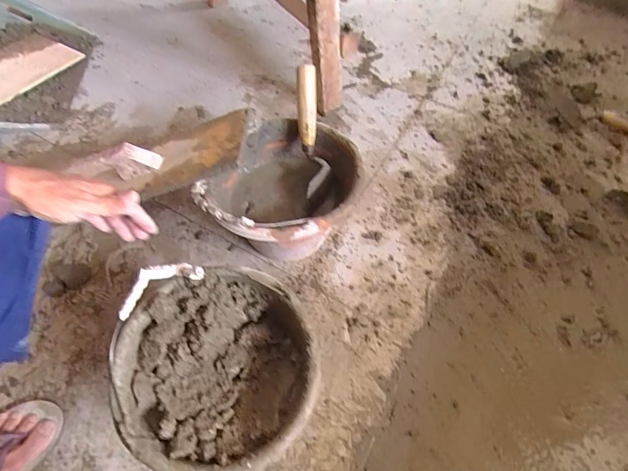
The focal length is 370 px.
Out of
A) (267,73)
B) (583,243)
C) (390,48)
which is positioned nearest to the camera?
(583,243)

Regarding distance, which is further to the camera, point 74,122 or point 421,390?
point 74,122

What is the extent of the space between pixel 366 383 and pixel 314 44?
0.659 m

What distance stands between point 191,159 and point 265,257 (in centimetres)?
22.5

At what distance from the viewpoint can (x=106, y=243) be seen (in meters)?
0.712

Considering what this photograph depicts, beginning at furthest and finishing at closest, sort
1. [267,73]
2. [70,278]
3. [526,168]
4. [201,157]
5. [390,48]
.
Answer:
[390,48], [267,73], [526,168], [70,278], [201,157]

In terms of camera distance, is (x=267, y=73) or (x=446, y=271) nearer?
(x=446, y=271)

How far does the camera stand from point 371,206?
779 millimetres

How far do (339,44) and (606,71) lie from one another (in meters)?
0.802

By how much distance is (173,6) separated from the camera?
1124mm

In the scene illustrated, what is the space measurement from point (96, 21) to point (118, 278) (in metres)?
0.881

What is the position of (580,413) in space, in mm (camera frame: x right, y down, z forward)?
(412, 275, 578)

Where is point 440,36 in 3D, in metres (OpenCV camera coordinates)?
(0.382, -0.600, 1.131)

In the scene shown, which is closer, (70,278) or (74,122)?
(70,278)

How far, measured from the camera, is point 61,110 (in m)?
0.855

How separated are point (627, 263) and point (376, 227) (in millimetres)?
478

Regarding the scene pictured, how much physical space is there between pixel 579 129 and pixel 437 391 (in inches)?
29.25

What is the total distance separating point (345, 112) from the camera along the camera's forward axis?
3.055 feet

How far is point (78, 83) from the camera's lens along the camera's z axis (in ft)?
3.022

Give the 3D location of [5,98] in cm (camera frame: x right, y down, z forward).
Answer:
(-68.0, -30.0, 81.3)

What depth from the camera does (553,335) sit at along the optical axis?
650 mm

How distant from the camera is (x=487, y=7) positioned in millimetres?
1269

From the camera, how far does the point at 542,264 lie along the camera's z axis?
2.342ft
